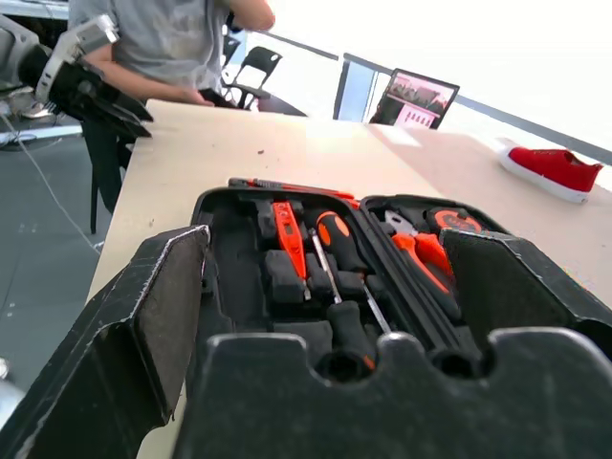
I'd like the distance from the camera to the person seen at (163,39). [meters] 0.850 m
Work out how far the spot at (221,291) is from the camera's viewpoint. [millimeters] 244 mm
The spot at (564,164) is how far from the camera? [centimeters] 57.6 cm
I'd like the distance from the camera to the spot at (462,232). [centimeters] 9.2 cm
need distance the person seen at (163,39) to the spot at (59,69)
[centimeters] 50.6 cm
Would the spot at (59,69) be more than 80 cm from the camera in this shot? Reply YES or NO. NO
